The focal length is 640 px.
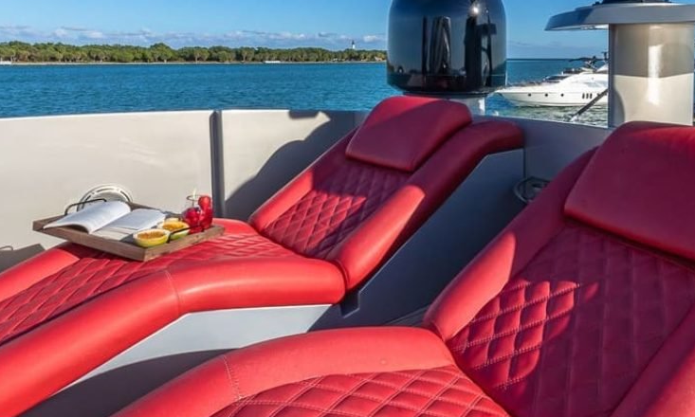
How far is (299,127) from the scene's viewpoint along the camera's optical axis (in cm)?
406

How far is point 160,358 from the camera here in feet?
6.90

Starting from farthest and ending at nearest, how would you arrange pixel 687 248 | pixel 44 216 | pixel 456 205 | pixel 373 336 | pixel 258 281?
pixel 44 216 → pixel 456 205 → pixel 258 281 → pixel 373 336 → pixel 687 248

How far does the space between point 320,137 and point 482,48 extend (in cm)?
117

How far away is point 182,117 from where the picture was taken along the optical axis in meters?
3.92

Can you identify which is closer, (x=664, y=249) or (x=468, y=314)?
(x=664, y=249)

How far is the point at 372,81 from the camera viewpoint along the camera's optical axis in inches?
2268

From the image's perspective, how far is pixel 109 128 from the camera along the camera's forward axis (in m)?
3.80

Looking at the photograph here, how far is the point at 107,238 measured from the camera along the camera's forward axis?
260cm

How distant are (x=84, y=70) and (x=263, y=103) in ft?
172

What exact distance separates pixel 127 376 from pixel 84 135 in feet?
6.66

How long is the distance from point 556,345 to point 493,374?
0.17 m

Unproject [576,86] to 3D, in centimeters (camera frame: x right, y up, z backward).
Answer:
(729, 390, -1930)

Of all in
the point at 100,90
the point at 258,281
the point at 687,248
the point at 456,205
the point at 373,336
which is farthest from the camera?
the point at 100,90

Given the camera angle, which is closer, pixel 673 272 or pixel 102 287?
pixel 673 272

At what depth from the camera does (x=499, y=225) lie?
2787 millimetres

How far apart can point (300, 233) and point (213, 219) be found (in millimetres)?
408

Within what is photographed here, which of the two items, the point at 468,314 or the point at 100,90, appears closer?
the point at 468,314

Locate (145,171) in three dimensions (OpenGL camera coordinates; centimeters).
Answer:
(-109, 22, -388)

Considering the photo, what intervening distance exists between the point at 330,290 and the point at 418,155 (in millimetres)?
739

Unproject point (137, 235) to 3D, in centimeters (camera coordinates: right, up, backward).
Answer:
(-75, -9, -257)

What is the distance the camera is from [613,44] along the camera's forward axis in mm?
2573

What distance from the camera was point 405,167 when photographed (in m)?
2.75
